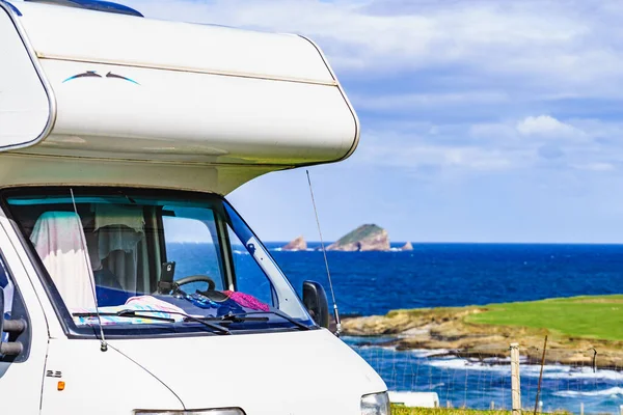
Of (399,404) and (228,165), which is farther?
(399,404)

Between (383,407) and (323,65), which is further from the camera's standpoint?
(323,65)

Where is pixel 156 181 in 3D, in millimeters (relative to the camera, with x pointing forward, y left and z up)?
(6910, 1003, 171)

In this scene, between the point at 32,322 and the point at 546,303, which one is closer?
the point at 32,322

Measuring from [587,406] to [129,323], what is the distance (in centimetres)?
2175

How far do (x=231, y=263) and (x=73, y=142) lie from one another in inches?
67.8

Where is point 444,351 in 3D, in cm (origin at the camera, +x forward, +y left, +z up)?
(4544, -567, -611)

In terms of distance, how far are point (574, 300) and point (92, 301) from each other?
2306 inches

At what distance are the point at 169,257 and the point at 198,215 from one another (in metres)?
0.35

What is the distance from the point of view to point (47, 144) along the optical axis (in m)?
5.84

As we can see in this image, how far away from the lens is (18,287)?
5668 millimetres

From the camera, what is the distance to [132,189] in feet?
22.2

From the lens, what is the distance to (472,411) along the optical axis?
1270 centimetres

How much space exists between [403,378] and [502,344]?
395 inches

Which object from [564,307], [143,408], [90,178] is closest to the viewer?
[143,408]

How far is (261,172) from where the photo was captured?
25.0 feet

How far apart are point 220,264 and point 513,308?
53096 millimetres

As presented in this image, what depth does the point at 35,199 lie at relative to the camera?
20.5 feet

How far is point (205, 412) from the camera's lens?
5.23 m

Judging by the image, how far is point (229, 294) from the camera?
6.82m

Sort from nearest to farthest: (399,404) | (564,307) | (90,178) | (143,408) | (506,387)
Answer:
(143,408), (90,178), (399,404), (506,387), (564,307)

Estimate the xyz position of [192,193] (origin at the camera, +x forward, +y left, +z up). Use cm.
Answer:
(716, 80, 9)

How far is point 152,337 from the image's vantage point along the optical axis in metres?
5.68
